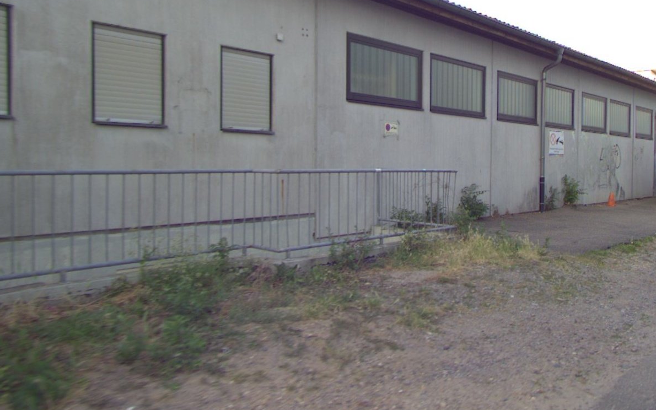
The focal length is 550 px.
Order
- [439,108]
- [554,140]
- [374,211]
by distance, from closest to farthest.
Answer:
1. [374,211]
2. [439,108]
3. [554,140]

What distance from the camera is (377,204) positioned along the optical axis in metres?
8.84

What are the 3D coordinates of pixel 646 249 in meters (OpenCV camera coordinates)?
(4.79, 0.64, 7.95)

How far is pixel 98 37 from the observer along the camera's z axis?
5.81 m

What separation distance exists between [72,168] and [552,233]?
6.80 meters

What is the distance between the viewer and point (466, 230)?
24.9 ft

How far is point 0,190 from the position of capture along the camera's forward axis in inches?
210

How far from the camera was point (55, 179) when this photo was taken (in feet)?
18.5

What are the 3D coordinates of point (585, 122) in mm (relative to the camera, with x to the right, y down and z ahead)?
(6966, -2149, 14277)

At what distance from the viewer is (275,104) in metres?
7.37

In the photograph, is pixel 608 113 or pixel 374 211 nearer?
pixel 374 211

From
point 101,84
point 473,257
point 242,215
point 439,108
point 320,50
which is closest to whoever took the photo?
point 101,84

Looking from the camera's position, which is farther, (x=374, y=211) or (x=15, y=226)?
(x=374, y=211)

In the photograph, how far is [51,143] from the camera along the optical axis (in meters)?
5.58

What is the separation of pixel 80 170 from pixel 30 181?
1.04m

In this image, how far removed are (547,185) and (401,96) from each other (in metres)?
5.78

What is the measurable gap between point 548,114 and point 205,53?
9296 mm

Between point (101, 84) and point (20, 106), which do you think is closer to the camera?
point (20, 106)

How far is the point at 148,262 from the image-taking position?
634 cm

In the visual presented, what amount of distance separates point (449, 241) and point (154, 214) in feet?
11.8

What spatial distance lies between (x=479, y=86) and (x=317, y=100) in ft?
15.3

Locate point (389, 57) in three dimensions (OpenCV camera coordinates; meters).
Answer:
(1.03, -2.38, 8.97)

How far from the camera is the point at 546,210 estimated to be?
12146mm
